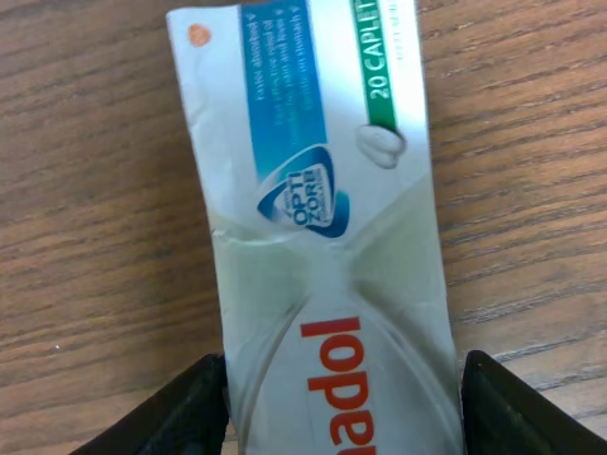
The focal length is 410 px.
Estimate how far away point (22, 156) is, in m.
0.122
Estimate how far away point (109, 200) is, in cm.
12.0
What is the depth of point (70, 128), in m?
0.121
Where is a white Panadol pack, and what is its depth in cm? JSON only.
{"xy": [300, 71], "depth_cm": 8.2}
